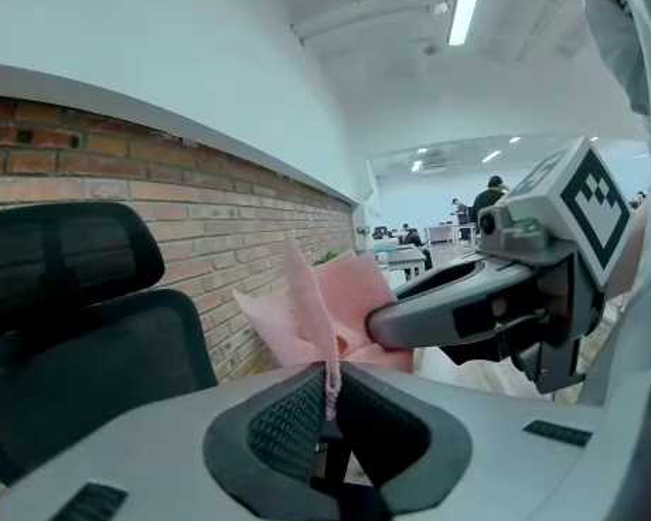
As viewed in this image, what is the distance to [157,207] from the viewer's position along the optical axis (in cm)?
52.1

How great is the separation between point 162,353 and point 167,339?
0.114 ft

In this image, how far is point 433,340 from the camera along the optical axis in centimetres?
12.3

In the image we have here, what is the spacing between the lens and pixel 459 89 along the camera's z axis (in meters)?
2.409

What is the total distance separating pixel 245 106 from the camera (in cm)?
72.3

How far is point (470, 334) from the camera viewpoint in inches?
4.42

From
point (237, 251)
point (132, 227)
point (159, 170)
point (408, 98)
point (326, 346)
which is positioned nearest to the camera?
point (326, 346)

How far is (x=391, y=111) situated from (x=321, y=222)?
2.449m

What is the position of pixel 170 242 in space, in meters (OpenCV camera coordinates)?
(-0.461, -0.052, 0.556)

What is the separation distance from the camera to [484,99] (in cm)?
234.7

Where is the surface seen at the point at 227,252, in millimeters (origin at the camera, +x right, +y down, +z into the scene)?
(-380, -30, 785)

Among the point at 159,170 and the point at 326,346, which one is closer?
the point at 326,346

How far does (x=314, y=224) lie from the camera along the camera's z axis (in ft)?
5.738

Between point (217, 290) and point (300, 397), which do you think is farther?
point (217, 290)

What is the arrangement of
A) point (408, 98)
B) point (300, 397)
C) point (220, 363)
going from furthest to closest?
point (408, 98) > point (220, 363) > point (300, 397)

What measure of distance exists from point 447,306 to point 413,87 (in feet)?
12.725

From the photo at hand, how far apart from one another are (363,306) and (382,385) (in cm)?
7.1

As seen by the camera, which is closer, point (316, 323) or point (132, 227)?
point (316, 323)

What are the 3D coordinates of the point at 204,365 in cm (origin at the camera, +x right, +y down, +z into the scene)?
(-29.6, 25.8, 45.3)

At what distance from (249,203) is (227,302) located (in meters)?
0.471

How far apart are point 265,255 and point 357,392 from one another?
99.6 cm

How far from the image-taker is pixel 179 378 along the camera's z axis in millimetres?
399

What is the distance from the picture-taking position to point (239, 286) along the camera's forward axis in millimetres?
827
